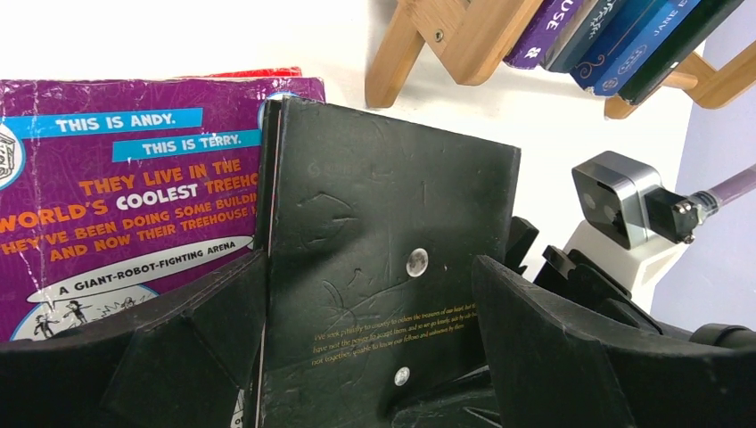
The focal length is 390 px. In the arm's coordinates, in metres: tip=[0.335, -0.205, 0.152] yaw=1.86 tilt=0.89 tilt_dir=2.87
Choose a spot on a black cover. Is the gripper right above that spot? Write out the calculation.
Black cover: at (395, 186)
Where the gripper would land: (355, 254)
Gap right in the picture ≈ 0.019 m
Gap up in the picture ≈ 0.027 m
Picture right, in the arm's axes = (cos(yaw), sin(yaw)) = (cos(1.86), sin(1.86)) = (-0.285, 0.958)
Picture up, in the arm's axes = (-sin(yaw), cos(yaw)) = (-0.958, -0.285)
Move = gap right × picture right + gap up × picture up = 0.019 × (-0.285, 0.958) + 0.027 × (-0.958, -0.285) = (-0.031, 0.011) m
Target = tip + move = (0.335, -0.205) + (-0.031, 0.011) = (0.304, -0.194) m
Distance to move = √((-0.031)² + 0.011²) = 0.033 m
Lined up (within 0.02 m)? 0.033 ≥ 0.02, so no
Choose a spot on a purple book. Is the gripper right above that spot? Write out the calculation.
Purple book: at (531, 42)
Where the gripper would land: (355, 254)
Gap right in the picture ≈ 0.105 m
Gap up in the picture ≈ 0.098 m
Picture right, in the arm's axes = (cos(yaw), sin(yaw)) = (cos(1.86), sin(1.86)) = (-0.285, 0.958)
Picture up, in the arm's axes = (-sin(yaw), cos(yaw)) = (-0.958, -0.285)
Move = gap right × picture right + gap up × picture up = 0.105 × (-0.285, 0.958) + 0.098 × (-0.958, -0.285) = (-0.124, 0.073) m
Target = tip + move = (0.335, -0.205) + (-0.124, 0.073) = (0.211, -0.132) m
Distance to move = √((-0.124)² + 0.073²) = 0.144 m
Lined up (within 0.02 m)? 0.144 ≥ 0.02, so no
